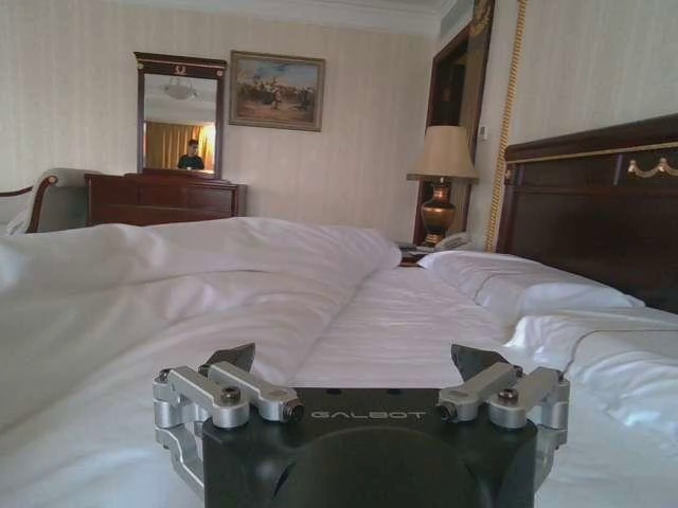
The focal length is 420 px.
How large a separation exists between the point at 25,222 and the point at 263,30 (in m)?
2.34

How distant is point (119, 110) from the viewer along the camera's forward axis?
3446 millimetres

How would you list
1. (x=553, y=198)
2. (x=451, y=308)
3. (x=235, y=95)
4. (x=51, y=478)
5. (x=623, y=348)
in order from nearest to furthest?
(x=51, y=478)
(x=623, y=348)
(x=451, y=308)
(x=553, y=198)
(x=235, y=95)

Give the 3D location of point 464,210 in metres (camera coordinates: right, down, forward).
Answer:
(0.840, -0.312, 2.654)

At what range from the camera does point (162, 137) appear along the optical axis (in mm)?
3481

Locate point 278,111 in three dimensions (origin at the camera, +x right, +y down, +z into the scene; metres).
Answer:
(-0.472, -1.257, 3.529)

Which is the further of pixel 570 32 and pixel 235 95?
pixel 235 95

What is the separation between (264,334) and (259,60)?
3.37 m

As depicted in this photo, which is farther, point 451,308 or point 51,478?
point 451,308

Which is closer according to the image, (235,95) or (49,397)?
(49,397)

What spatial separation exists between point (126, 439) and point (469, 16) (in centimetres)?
320.2

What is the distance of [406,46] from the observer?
3.50 meters

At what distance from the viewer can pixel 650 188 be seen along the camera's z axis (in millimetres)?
1193

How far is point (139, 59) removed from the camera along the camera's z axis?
3316mm

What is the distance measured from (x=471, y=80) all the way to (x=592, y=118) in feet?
4.18

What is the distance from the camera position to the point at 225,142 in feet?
11.64

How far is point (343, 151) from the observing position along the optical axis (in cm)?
362.6

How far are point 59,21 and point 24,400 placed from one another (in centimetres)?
401.0

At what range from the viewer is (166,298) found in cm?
60.0

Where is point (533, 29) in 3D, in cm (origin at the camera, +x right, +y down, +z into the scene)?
(95.8, -110.3, 196.4)

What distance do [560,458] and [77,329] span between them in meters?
0.65

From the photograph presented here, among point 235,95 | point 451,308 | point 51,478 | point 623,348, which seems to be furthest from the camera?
point 235,95

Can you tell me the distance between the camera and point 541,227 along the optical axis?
1.75 m
